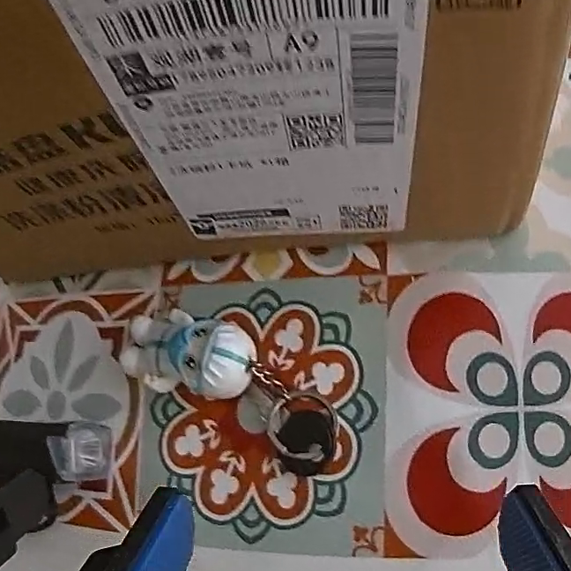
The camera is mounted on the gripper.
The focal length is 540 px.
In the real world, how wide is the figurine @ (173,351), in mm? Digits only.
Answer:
22
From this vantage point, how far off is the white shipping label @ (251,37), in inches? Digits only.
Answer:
3.9
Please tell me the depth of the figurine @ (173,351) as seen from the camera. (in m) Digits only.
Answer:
0.176
